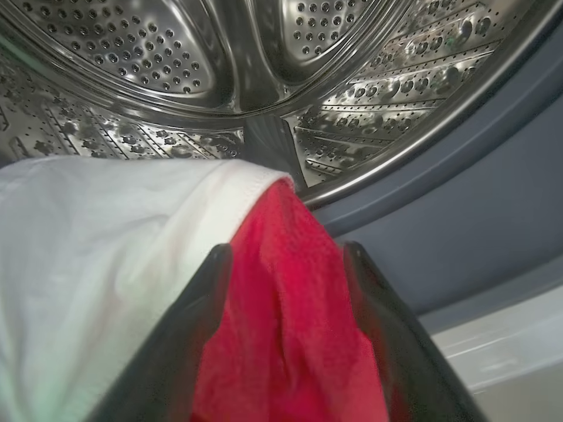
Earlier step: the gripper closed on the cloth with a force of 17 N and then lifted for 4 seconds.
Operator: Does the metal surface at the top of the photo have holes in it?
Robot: Yes, many small holes
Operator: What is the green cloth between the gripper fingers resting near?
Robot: The cloth between the fingers is red, not green, and it is near the rim of a metal drum.
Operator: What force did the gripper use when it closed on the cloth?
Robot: The gripper closed on the cloth with a force of 17 N.
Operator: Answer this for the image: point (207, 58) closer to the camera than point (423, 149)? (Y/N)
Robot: N
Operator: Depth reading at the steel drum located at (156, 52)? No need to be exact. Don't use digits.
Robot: thirty-four centimetres
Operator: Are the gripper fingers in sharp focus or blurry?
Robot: Blurry
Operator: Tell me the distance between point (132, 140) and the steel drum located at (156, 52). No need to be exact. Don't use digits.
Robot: eleven centimetres
